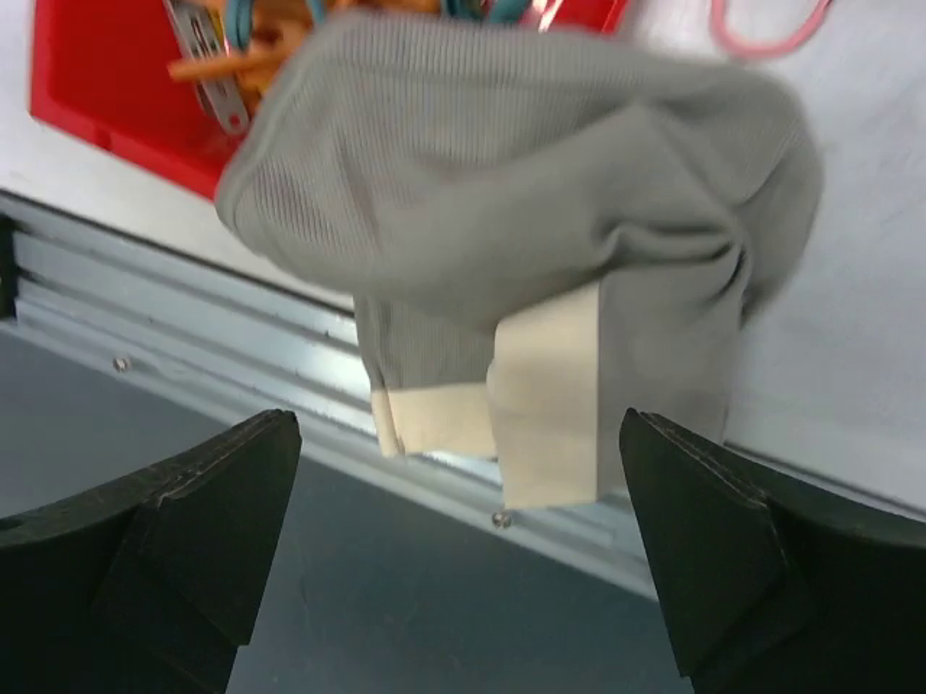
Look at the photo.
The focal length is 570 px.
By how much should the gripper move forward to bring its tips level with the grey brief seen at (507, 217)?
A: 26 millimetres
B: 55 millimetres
B: 55 millimetres
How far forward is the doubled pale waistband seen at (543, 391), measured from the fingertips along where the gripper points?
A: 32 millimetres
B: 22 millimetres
A: 32 millimetres
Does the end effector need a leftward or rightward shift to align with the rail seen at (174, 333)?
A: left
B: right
A: left
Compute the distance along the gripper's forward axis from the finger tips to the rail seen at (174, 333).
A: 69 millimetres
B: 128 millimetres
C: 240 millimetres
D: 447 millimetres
B: 128 millimetres
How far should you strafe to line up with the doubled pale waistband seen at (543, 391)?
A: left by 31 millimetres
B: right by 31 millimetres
B: right by 31 millimetres
